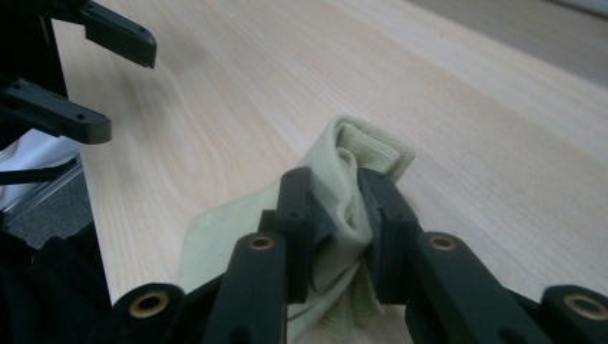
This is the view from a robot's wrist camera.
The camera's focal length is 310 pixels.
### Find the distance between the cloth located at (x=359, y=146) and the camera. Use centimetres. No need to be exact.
~11 cm

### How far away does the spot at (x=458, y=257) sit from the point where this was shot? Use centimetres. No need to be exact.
~6 cm

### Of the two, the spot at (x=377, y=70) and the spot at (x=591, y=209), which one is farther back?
the spot at (x=377, y=70)

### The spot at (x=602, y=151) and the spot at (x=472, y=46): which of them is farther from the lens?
the spot at (x=472, y=46)

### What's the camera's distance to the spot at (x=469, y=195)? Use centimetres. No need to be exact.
~12 cm

